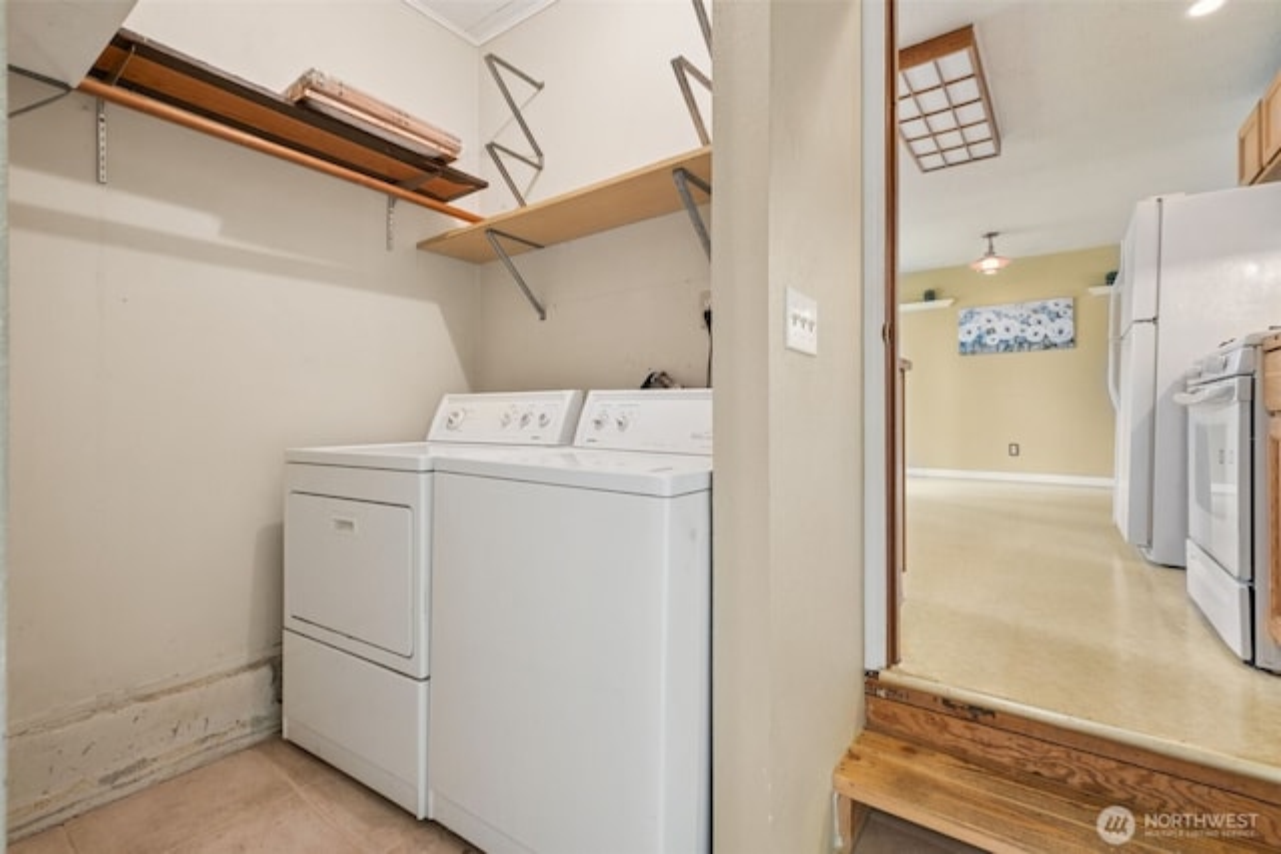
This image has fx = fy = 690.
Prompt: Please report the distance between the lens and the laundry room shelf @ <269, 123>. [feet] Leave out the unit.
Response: 6.8

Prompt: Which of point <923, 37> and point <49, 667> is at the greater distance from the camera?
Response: point <923, 37>

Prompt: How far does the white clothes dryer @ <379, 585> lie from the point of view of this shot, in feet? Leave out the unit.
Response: 6.0

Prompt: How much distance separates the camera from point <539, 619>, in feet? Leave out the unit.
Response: 5.0

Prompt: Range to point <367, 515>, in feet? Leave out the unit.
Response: 6.1

